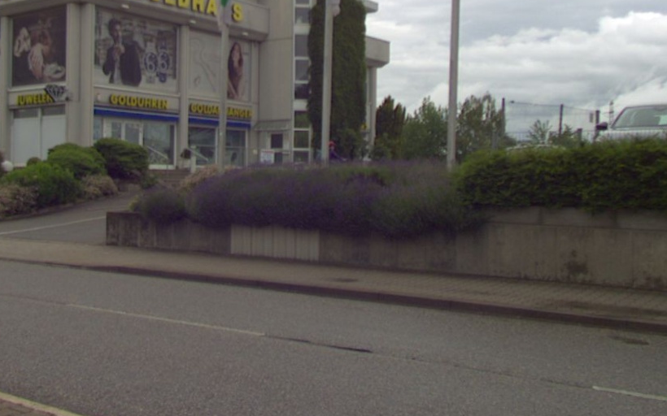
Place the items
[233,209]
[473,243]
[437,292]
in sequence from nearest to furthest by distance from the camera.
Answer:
[437,292] → [473,243] → [233,209]

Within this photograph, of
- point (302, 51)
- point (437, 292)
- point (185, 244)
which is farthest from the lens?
point (302, 51)

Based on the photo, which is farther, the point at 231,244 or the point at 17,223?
the point at 17,223

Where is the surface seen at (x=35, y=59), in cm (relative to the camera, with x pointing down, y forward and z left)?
(-651, 3507, 1351)

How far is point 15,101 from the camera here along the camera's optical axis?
117ft

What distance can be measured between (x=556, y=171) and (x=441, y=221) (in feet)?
5.87

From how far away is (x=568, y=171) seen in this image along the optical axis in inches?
467

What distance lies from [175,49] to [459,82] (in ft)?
88.6

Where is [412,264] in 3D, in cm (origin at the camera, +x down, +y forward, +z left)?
(86, 1315, -120)

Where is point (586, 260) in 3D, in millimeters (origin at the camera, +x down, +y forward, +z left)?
(682, 11817, -3397)

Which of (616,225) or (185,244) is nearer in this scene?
(616,225)

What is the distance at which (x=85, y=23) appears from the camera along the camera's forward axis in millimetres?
33452

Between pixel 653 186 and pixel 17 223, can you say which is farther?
pixel 17 223

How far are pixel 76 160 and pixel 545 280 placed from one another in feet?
65.2

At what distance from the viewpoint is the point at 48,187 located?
81.2 ft

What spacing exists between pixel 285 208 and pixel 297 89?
34.0m

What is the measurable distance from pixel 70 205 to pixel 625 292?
19440 mm

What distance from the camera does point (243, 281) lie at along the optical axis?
39.9 feet

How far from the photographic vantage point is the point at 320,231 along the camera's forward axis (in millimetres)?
14082

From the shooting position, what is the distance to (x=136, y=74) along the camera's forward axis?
36484 mm

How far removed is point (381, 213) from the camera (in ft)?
43.1

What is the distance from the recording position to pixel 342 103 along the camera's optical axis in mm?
45202

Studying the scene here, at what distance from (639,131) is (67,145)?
2192 centimetres
